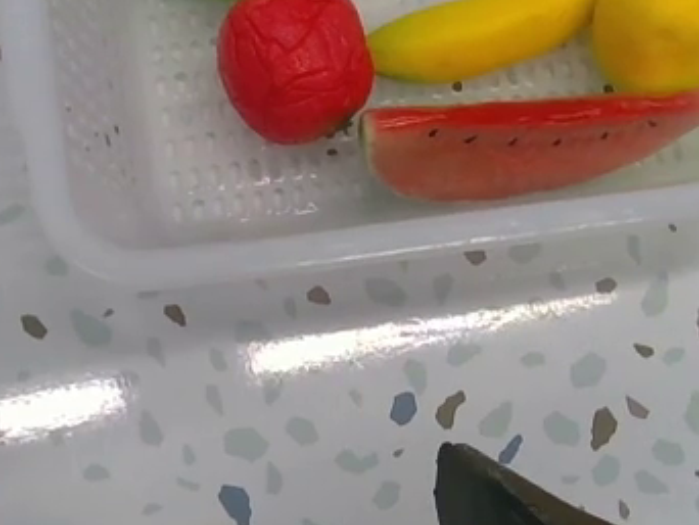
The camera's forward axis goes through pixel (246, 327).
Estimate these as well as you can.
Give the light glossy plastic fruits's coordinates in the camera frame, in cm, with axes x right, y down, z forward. (2.0, -10.8, 31.8)
